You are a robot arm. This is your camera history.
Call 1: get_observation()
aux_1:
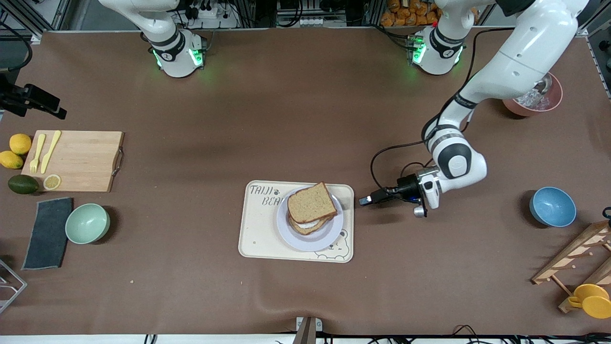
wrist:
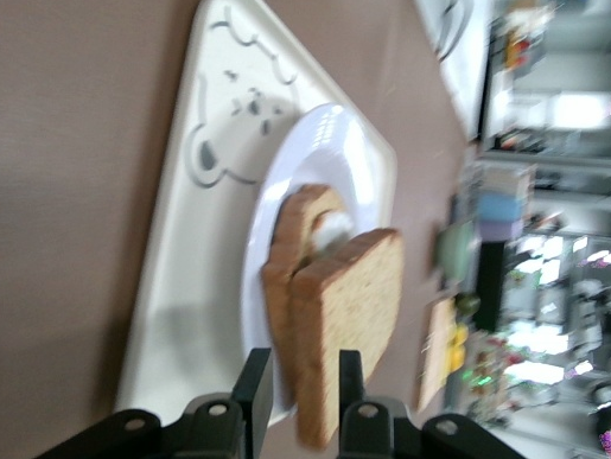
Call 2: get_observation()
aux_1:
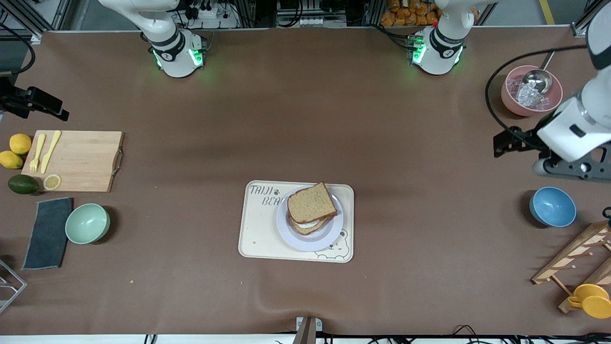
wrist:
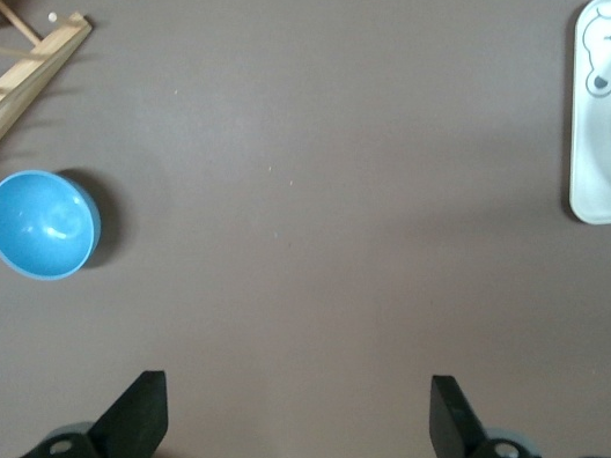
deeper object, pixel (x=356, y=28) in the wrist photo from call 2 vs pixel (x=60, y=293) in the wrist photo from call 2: pixel (x=60, y=293) in the wrist photo from call 2
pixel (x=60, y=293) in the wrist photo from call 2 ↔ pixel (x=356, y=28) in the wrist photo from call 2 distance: 529 mm
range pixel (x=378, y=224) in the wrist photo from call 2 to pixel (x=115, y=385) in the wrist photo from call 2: 443 mm
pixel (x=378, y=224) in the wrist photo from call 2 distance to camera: 578 mm
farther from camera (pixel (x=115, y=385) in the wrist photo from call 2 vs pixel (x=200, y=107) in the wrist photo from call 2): pixel (x=115, y=385) in the wrist photo from call 2
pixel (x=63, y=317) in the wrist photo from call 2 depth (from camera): 643 mm
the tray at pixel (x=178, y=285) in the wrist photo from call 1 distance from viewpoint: 250 mm
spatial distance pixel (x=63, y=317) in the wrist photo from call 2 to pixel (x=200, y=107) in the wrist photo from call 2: 354 mm
